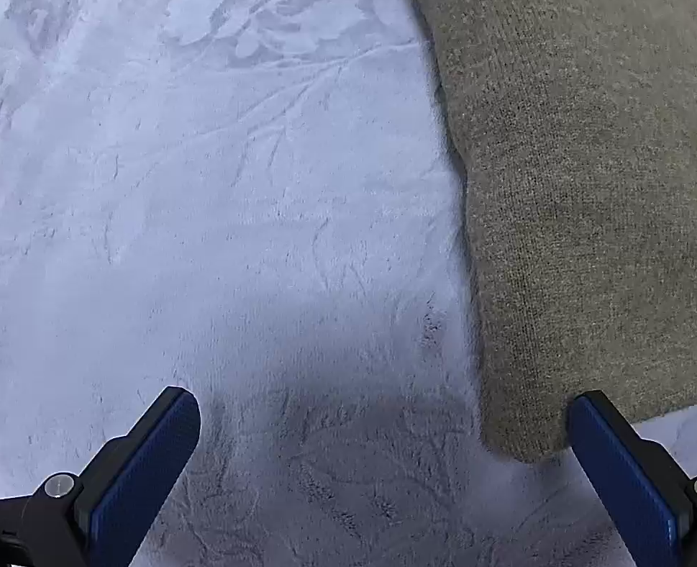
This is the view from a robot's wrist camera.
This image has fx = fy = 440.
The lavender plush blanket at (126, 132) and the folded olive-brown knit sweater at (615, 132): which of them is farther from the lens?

the lavender plush blanket

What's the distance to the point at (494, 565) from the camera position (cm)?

around 12.3 cm

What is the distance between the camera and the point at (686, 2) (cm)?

around 12.7 cm

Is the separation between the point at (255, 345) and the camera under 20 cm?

yes

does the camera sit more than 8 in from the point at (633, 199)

no

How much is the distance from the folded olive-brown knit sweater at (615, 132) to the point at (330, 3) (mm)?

around 124 mm

